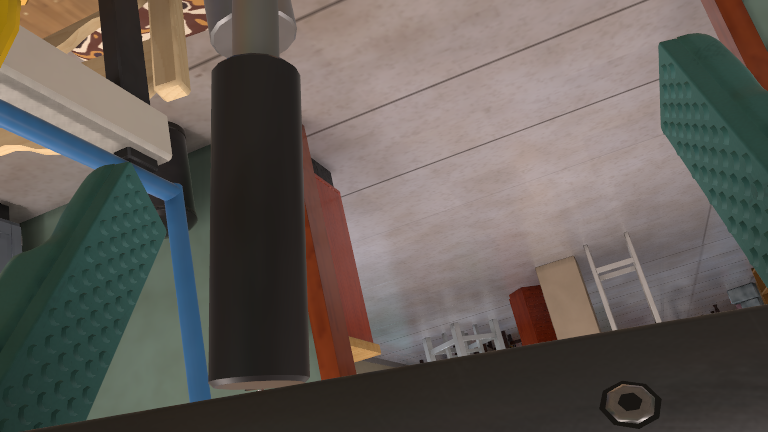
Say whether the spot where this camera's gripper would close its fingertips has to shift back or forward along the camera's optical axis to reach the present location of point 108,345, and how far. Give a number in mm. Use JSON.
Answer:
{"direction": "back", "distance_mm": 20}

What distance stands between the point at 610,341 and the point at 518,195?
4161 mm

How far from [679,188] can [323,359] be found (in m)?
3.266

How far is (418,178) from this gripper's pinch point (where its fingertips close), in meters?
3.445

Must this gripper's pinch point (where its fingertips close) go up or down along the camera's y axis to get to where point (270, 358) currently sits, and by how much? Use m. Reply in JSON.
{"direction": "down", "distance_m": 0.050}

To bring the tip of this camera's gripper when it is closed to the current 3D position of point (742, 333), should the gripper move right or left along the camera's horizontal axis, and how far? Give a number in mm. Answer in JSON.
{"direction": "right", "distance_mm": 29}

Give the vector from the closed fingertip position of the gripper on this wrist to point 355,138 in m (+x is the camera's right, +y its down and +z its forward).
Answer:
(-0.123, -0.315, 2.885)

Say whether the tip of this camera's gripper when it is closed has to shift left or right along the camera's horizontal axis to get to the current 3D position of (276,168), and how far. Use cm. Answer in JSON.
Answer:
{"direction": "left", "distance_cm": 3.0}

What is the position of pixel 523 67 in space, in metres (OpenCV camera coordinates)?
(0.549, -0.585, 2.804)

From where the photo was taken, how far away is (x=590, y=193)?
441.2cm

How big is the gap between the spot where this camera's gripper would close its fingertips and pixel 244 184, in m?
0.052

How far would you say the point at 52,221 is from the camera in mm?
2996

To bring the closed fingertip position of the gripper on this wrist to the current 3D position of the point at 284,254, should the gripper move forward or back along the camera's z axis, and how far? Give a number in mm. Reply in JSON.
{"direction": "forward", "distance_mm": 32}

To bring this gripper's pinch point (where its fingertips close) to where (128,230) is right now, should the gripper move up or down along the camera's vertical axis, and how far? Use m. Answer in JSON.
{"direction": "down", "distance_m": 0.018}

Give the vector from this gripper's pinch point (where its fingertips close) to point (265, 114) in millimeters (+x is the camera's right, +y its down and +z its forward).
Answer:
(-34, -12, 41)

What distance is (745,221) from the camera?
0.111 m

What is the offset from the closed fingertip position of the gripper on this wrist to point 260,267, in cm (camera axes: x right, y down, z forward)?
(-3.3, 2.8, 2.8)

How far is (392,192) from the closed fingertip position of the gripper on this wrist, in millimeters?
3530

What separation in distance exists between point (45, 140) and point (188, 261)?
0.167 metres

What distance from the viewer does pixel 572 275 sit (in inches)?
224.70
